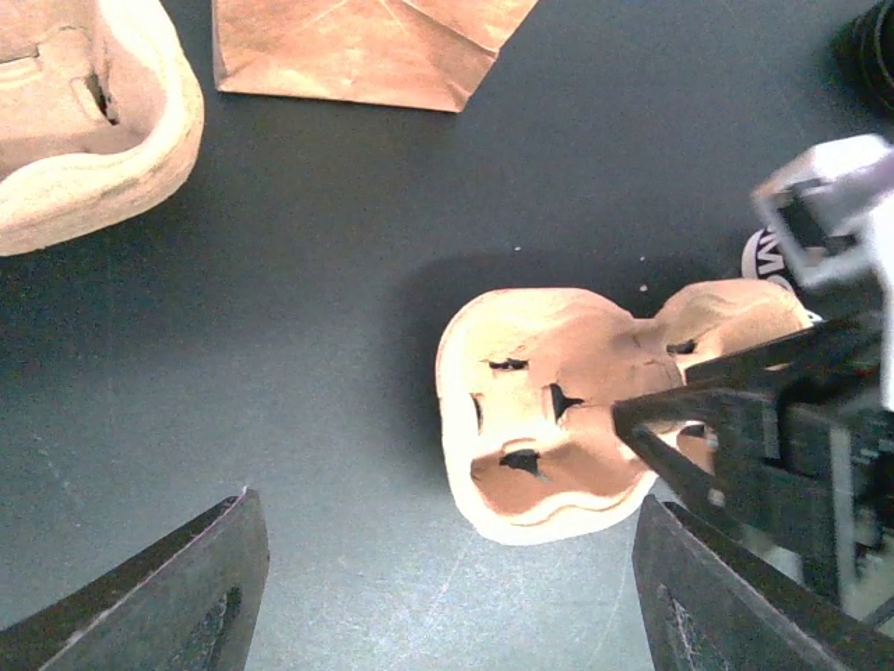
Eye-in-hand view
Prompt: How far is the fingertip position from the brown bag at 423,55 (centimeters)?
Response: 21.6 centimeters

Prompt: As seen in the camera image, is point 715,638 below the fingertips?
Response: yes

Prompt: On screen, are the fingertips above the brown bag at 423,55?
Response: no

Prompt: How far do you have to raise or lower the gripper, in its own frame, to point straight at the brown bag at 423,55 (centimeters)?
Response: 8.1 centimeters up

